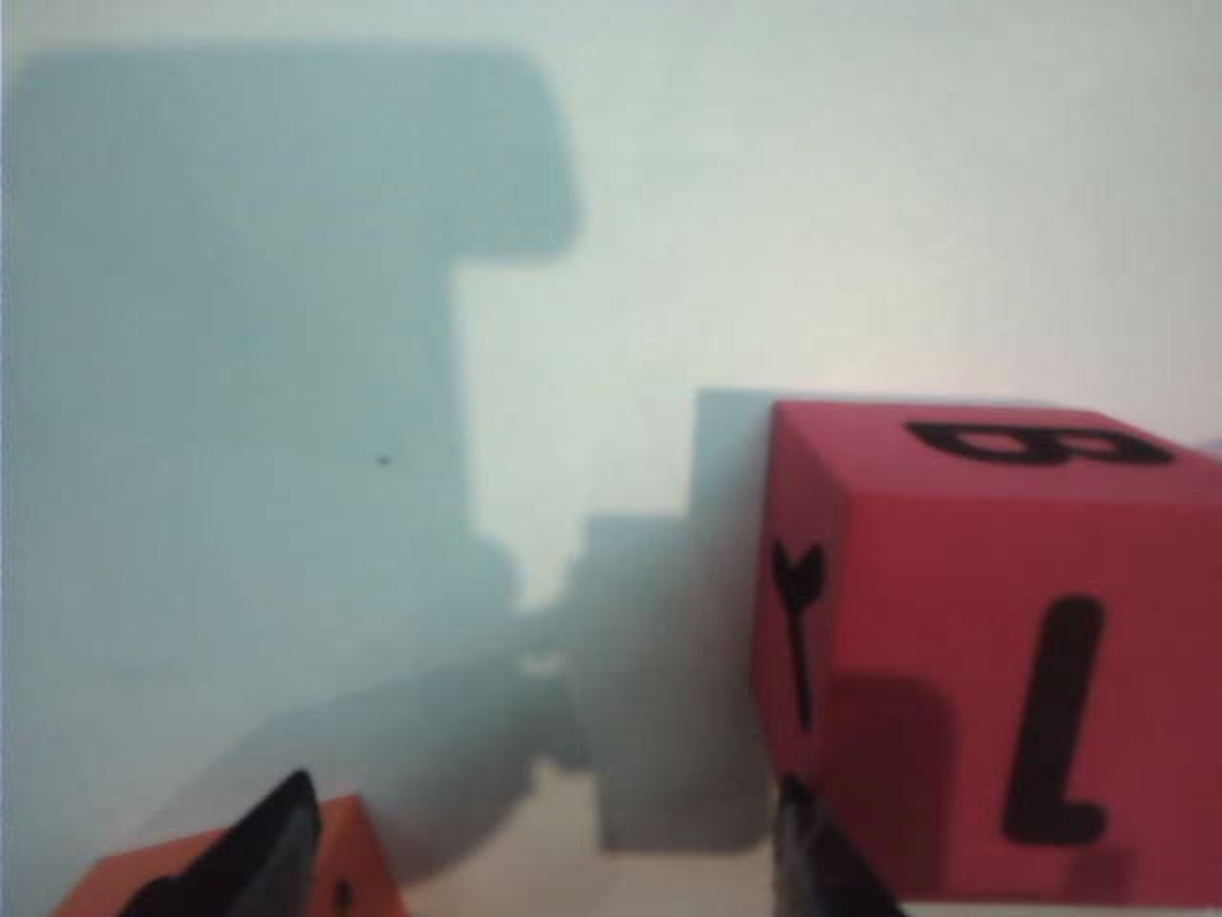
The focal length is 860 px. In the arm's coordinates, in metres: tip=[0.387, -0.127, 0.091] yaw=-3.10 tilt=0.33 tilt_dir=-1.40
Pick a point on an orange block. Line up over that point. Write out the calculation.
Orange block: pixel (350, 864)
Where the gripper would land: (590, 615)
Offset right in the picture ≈ -0.040 m
Offset up in the picture ≈ -0.042 m
Picture right, in the arm's axes = (cos(yaw), sin(yaw)) = (cos(-3.10), sin(-3.10)) = (-0.999, -0.042)
Picture up, in the arm's axes = (-sin(yaw), cos(yaw)) = (0.042, -0.999)
Move = offset right × picture right + offset up × picture up = -0.040 × (-0.999, -0.042) + (-0.042) × (0.042, -0.999) = (0.038, 0.044) m
Target = tip + move = (0.387, -0.127) + (0.038, 0.044) = (0.425, -0.083) m
Length of the move = √(0.038² + 0.044²) = 0.058 m
Lined up before moving (within 0.02 m)? 0.058 ≥ 0.02, so no
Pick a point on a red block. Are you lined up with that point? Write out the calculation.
Red block: pixel (986, 673)
Where the gripper would land: (590, 615)
Offset right in the picture ≈ 0.049 m
Offset up in the picture ≈ 0.014 m, ignoring height (the point only appears below the landing spot because of the viewpoint)
Picture right, in the arm's axes = (cos(yaw), sin(yaw)) = (cos(-3.10), sin(-3.10)) = (-0.999, -0.042)
Picture up, in the arm's axes = (-sin(yaw), cos(yaw)) = (0.042, -0.999)
Move = offset right × picture right + offset up × picture up = 0.049 × (-0.999, -0.042) + 0.014 × (0.042, -0.999) = (-0.048, -0.016) m
Target = tip + move = (0.387, -0.127) + (-0.048, -0.016) = (0.339, -0.143) m
Length of the move = √((-0.048)² + (-0.016)²) = 0.051 m
Lined up (within 0.02 m)? 0.051 ≥ 0.02, so no
